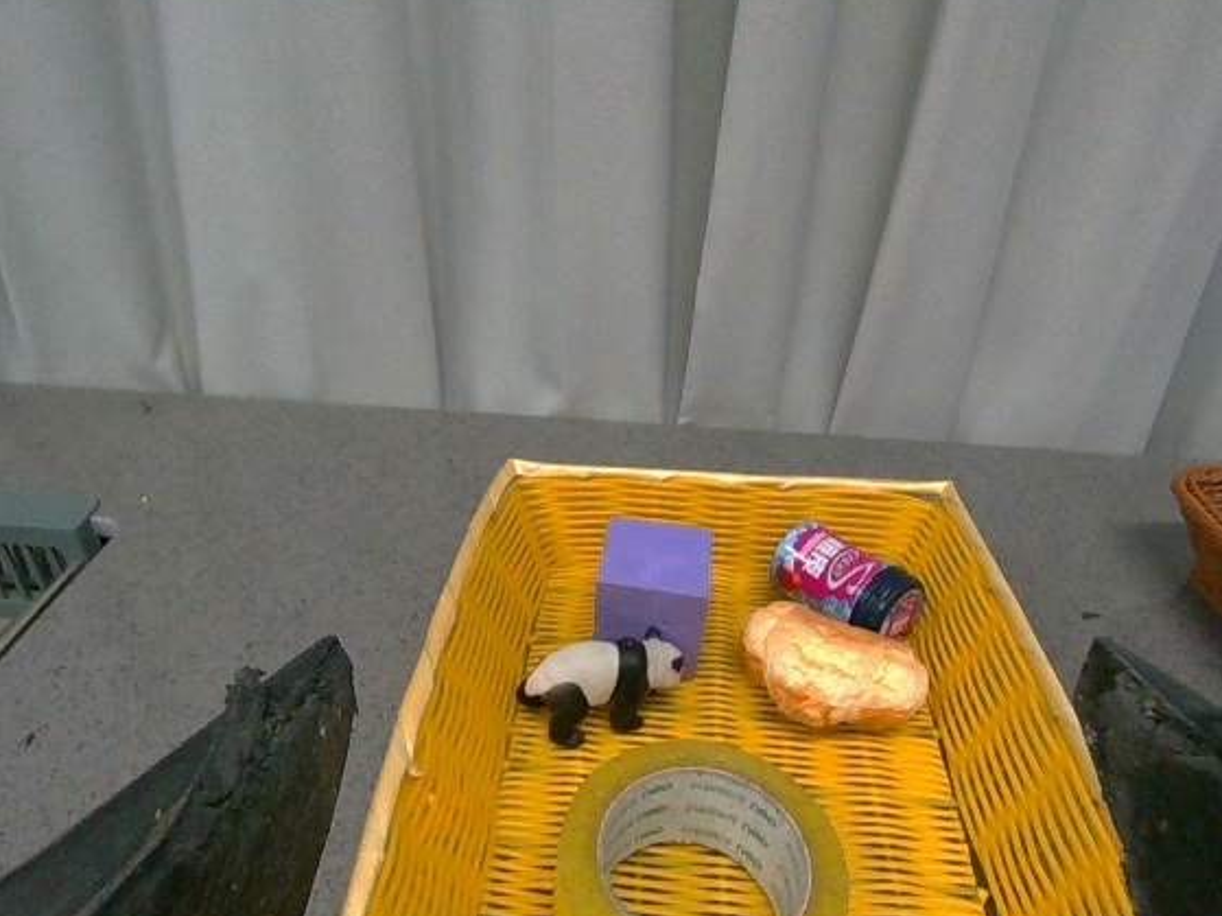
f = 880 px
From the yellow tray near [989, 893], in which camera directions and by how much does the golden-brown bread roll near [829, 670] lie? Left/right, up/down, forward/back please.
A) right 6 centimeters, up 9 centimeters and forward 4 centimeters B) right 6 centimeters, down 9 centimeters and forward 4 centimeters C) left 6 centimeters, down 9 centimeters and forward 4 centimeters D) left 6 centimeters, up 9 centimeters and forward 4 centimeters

D)

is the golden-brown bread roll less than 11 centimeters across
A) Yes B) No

A)

